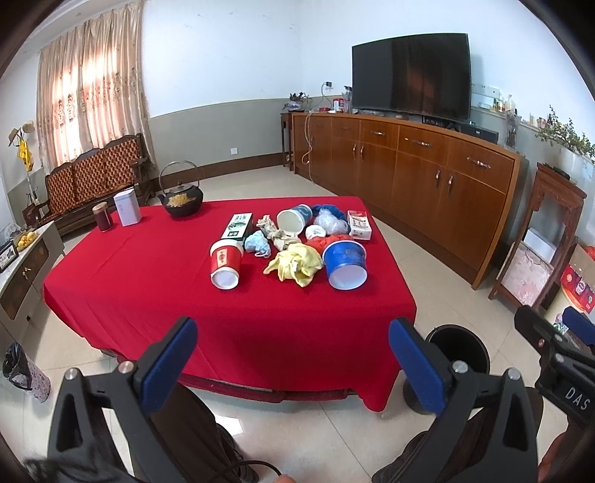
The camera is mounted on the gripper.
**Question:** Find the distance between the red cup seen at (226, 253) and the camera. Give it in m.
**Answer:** 0.420

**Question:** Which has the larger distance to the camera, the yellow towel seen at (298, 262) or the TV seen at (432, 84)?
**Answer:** TV

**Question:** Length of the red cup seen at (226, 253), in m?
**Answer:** 0.099

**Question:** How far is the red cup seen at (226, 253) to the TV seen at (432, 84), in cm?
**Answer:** 167.0

